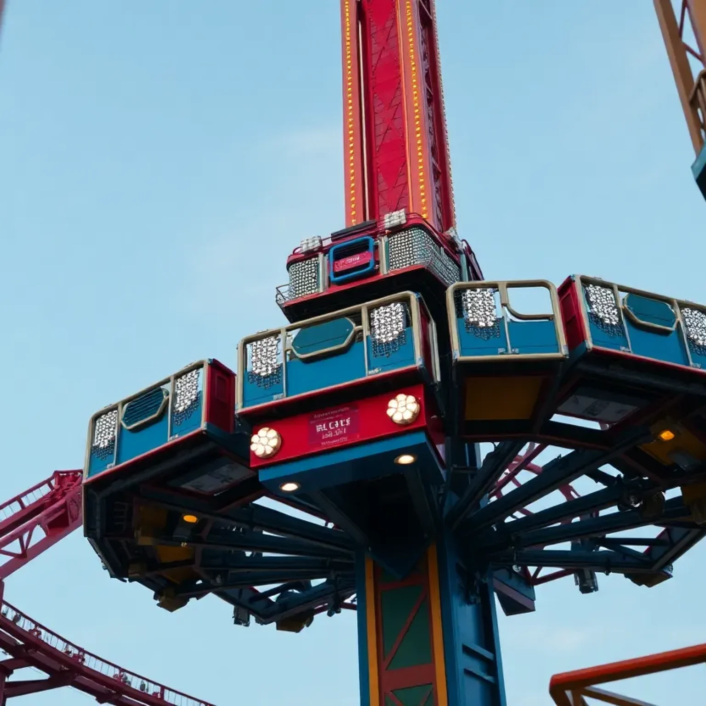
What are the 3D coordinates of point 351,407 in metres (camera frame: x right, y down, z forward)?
(-0.04, 1.21, 22.92)

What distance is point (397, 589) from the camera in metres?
27.5

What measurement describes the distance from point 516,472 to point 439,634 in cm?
648

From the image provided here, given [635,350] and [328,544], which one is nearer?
[635,350]

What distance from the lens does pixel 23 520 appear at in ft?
139

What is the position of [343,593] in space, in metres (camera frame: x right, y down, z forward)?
(-0.29, 7.45, 32.16)

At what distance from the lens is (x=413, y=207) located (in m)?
31.4

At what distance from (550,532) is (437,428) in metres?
6.72

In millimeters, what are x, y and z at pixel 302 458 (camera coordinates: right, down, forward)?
(-1114, 2315, 22750)

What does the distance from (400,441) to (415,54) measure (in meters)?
17.2

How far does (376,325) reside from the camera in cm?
2347

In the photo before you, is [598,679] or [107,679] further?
[107,679]

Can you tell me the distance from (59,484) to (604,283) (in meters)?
27.4

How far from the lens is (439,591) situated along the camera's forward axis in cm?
2678

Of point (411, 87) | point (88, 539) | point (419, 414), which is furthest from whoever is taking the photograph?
point (411, 87)

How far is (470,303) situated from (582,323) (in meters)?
2.52

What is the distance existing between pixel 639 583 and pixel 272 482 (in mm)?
13932

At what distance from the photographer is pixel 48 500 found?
42625mm

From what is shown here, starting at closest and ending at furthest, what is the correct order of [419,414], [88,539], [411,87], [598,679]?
[598,679] → [419,414] → [88,539] → [411,87]

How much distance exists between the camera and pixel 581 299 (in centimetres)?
2350

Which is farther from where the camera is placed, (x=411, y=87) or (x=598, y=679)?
(x=411, y=87)

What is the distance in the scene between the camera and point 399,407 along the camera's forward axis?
2220cm

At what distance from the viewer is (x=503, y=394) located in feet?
77.4
